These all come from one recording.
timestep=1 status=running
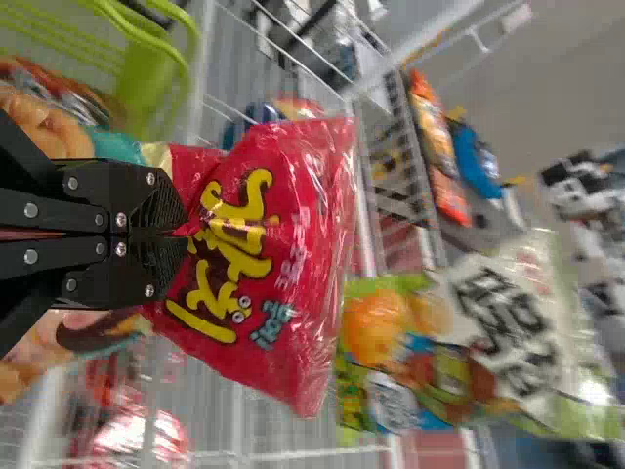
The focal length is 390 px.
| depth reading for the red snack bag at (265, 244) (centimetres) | 17.6 |
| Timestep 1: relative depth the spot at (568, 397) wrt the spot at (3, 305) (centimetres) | 18.3 |
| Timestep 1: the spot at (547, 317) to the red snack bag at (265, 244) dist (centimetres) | 24.6 |
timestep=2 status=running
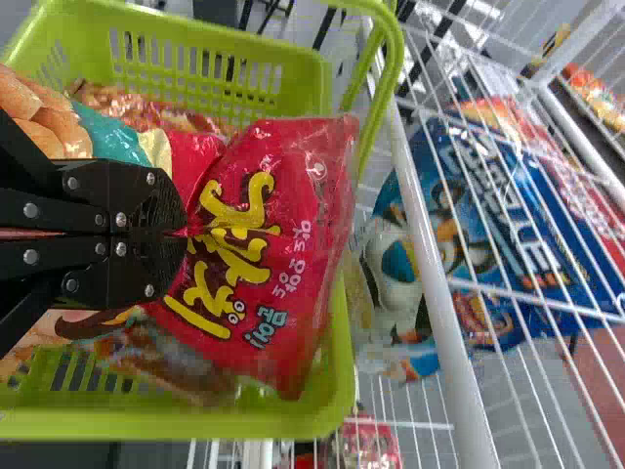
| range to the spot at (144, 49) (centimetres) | 38.4 |
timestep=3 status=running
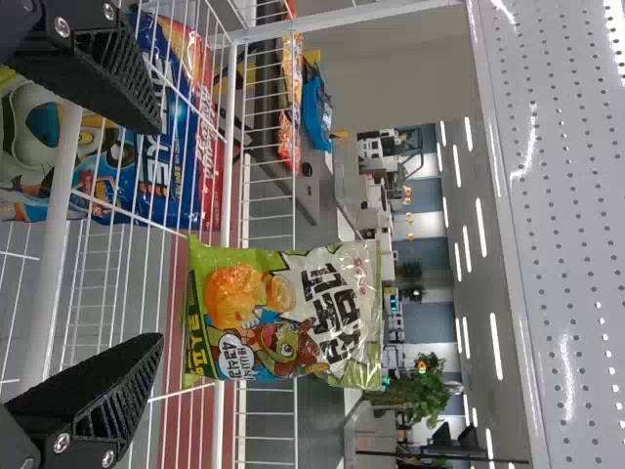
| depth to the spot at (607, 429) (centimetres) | 36.9 |
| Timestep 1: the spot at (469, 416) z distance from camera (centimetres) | 29.6 |
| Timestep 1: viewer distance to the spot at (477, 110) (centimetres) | 186.7 |
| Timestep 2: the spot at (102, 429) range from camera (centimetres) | 19.8 |
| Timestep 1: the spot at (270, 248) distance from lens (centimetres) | 17.7 |
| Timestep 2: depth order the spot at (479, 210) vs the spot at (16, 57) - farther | spot at (479, 210) |
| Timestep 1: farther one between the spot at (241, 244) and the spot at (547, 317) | spot at (547, 317) |
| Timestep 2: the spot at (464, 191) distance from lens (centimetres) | 39.6 |
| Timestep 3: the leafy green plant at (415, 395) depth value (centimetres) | 617.1 |
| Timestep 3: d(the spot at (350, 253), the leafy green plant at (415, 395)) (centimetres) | 647.7 |
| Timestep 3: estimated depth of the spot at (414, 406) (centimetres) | 616.8 |
